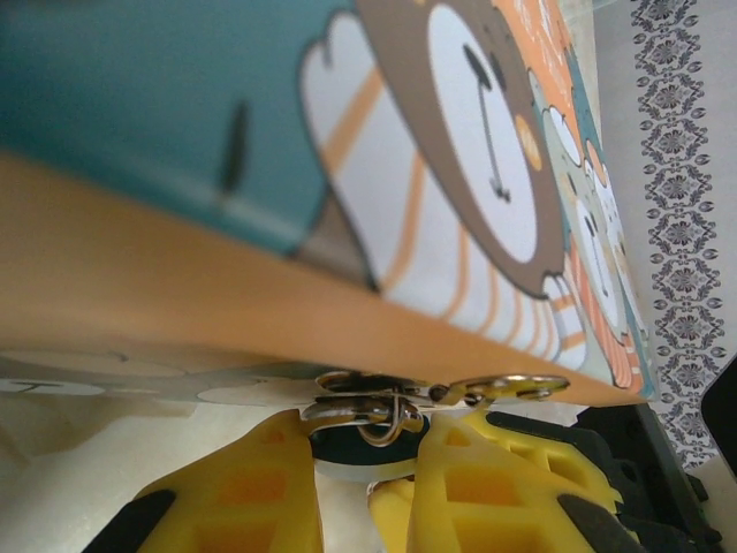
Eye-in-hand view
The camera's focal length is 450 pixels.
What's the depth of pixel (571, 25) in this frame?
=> Approx. 482 mm.
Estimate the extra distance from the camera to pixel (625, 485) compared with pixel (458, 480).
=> Approx. 60 mm.
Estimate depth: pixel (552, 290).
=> Approx. 64 mm.
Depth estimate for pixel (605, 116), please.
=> Approx. 627 mm.
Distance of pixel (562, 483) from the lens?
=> Approx. 67 mm.
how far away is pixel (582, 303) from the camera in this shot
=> Approx. 74 mm.
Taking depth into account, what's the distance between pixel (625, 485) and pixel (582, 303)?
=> Approx. 89 mm.
